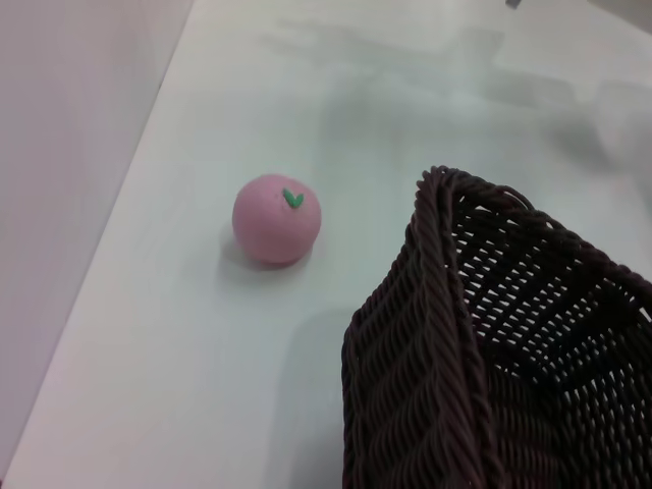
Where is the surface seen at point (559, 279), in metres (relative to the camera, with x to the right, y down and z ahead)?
(0.147, 0.020, 0.382)

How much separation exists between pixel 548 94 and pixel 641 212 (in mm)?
180

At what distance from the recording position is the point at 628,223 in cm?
59.2

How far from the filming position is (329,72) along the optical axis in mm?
699

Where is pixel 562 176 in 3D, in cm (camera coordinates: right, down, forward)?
(24.2, -7.0, 62.2)

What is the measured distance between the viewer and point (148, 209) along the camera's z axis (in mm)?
544

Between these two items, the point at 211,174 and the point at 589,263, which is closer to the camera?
the point at 589,263

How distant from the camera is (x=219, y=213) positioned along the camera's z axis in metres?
0.543

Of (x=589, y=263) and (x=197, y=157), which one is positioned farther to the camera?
(x=197, y=157)

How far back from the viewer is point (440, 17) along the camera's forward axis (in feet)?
2.603

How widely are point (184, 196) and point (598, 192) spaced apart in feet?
1.308

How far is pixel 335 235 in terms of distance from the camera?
1.742 feet

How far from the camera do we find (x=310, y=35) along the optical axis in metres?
0.748

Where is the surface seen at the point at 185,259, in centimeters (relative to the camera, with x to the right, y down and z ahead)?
(-10.9, 1.0, 50.6)

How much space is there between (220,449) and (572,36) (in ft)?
2.210

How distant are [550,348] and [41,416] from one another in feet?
1.097

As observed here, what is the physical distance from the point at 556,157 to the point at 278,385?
1.286 ft

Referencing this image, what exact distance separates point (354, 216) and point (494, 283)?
181 millimetres

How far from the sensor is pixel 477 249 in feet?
1.250

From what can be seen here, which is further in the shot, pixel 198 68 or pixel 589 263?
pixel 198 68

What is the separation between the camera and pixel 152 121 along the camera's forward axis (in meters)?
0.624
